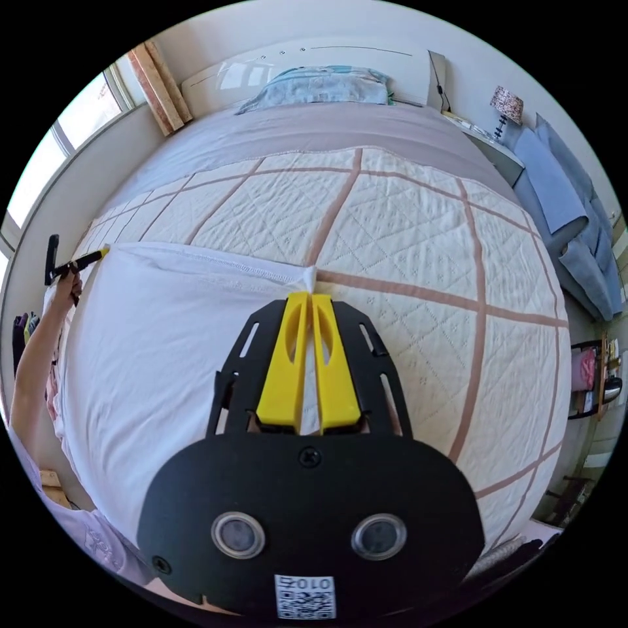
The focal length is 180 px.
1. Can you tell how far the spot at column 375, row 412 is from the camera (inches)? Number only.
2.4
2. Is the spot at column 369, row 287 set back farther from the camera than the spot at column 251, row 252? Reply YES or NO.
NO
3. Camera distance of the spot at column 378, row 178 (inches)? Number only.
8.3
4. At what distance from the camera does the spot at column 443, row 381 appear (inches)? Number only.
5.0
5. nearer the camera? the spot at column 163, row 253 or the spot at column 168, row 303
spot at column 168, row 303
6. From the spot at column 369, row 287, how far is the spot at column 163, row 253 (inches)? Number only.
11.6
